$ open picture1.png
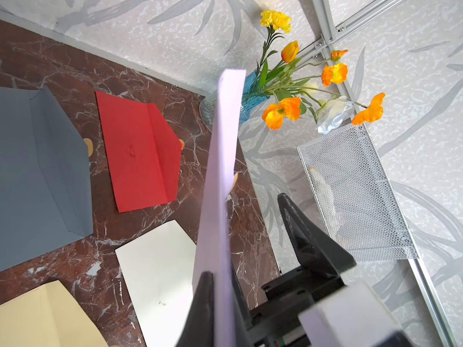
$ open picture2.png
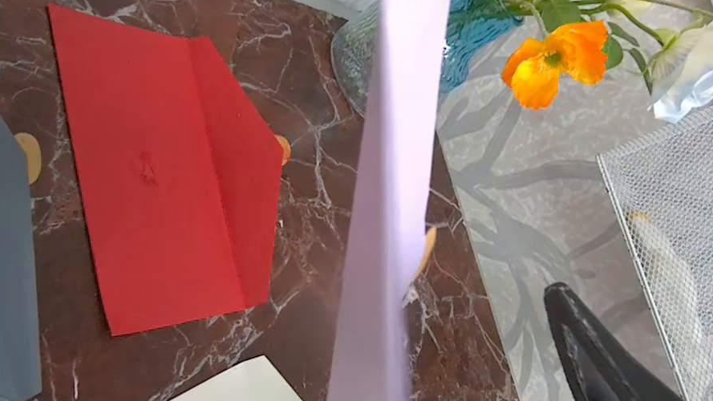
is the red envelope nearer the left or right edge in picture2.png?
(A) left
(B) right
A
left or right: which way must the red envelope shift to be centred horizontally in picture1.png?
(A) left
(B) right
B
